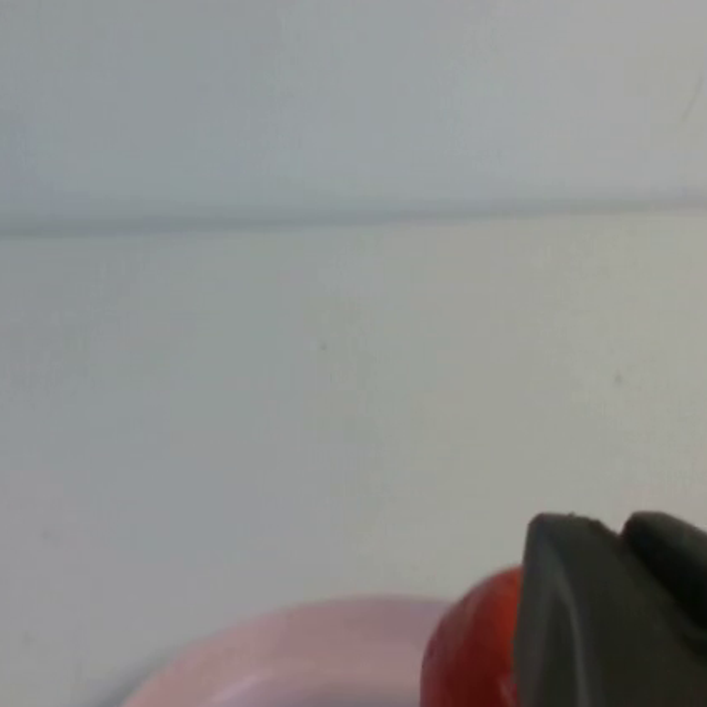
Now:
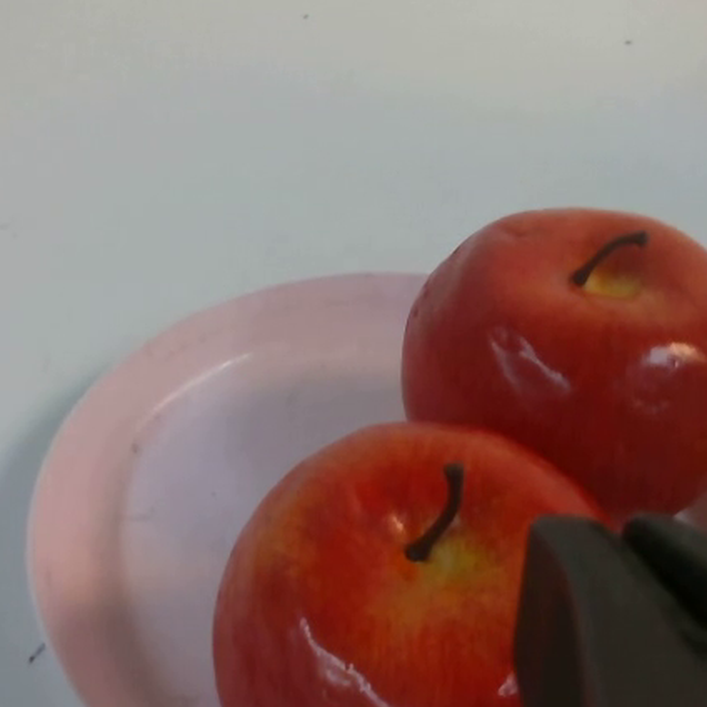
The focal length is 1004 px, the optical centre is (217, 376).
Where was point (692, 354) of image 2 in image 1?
out of view
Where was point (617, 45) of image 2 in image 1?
[607, 384]
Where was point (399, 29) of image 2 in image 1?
[409, 358]
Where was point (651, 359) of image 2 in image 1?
out of view
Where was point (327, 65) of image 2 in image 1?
[345, 388]
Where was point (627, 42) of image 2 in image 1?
[616, 381]
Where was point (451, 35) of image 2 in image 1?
[456, 367]
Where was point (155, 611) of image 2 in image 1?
out of view
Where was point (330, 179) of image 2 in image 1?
[349, 497]
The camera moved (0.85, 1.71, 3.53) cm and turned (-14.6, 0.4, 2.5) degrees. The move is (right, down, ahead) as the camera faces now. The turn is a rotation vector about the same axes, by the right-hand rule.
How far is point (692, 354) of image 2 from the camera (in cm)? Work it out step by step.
Match in image 1: out of view, so can't triangulate
Depth by eye ~ 21.1 cm
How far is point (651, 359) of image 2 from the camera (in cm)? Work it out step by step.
Match in image 1: out of view, so can't triangulate
Depth by eye ~ 21.1 cm
